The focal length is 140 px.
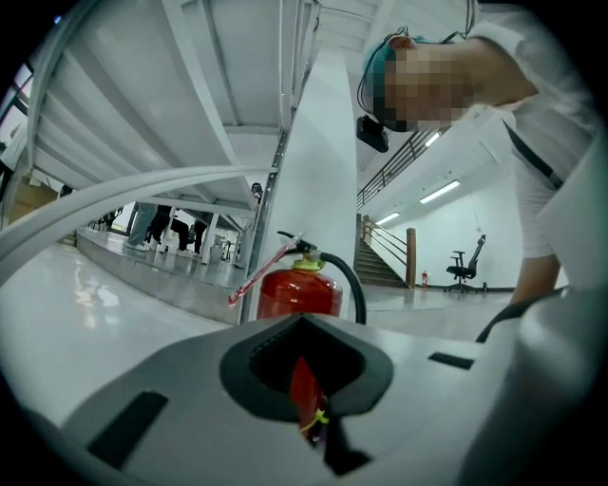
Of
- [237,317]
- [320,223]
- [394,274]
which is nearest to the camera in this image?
[320,223]

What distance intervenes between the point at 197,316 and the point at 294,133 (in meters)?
0.692

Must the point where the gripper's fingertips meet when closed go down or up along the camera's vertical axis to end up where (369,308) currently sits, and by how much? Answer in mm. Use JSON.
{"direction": "down", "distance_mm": 203}

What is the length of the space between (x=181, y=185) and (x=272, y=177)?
1.355 feet

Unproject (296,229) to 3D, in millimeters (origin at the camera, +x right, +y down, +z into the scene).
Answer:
(-13, -31, 327)

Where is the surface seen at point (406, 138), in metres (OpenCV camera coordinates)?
(2.612, -2.647, 2.668)

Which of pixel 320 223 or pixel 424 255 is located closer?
pixel 320 223

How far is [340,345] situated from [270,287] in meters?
0.134

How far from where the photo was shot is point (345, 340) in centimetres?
6.5

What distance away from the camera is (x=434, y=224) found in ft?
10.074

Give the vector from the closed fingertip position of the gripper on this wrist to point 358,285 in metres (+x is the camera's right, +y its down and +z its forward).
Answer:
(0.062, 0.000, 0.058)

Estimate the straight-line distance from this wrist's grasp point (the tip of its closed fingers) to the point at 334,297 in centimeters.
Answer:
8.5

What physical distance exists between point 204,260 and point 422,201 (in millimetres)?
4769

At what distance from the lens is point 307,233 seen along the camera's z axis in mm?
328

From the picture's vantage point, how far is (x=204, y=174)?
4.95 inches

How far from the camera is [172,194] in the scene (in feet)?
1.421

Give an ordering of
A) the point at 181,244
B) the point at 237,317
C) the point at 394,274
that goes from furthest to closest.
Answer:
1. the point at 394,274
2. the point at 181,244
3. the point at 237,317

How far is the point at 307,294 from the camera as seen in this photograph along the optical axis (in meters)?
0.170

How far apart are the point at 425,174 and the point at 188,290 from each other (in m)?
3.961

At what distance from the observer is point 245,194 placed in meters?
0.364

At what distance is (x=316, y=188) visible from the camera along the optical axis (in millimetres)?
350

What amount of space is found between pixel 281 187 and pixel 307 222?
111 mm

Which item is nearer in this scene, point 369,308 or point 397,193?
point 369,308

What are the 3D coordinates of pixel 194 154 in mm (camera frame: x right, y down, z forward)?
(-212, -173, 214)

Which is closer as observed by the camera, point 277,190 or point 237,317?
point 277,190

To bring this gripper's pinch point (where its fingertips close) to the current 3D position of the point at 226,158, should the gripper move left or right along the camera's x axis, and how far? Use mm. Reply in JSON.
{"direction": "left", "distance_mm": 143}

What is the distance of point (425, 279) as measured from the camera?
3.018 m
